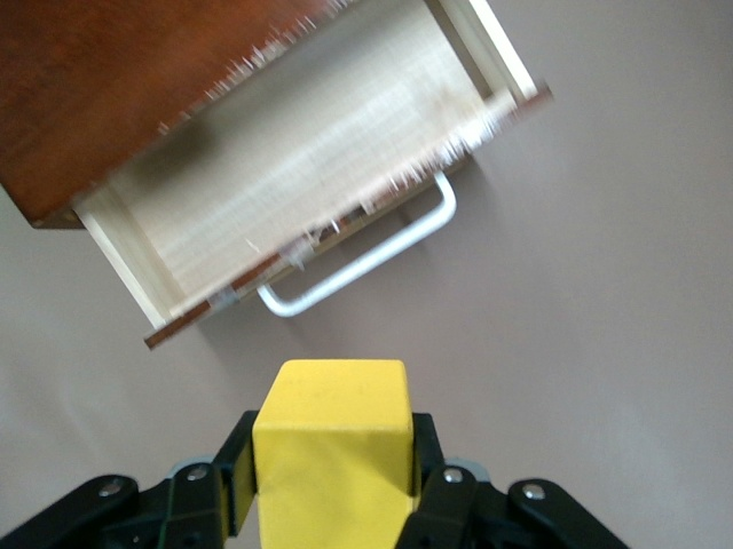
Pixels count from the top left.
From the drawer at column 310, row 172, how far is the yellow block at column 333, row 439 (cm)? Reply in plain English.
My estimate is 26.4 centimetres.
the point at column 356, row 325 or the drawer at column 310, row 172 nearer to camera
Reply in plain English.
Pretty sure it's the drawer at column 310, row 172.
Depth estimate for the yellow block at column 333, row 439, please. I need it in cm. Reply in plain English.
It's about 13.4 centimetres away.
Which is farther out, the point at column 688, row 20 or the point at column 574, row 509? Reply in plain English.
The point at column 688, row 20 is deeper.
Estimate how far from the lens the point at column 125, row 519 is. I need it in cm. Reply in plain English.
10.3 centimetres, roughly.
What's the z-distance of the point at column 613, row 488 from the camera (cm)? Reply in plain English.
It's roughly 49.4 centimetres from the lens.
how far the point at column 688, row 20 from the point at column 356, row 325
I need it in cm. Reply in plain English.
Approximately 46.3 centimetres.
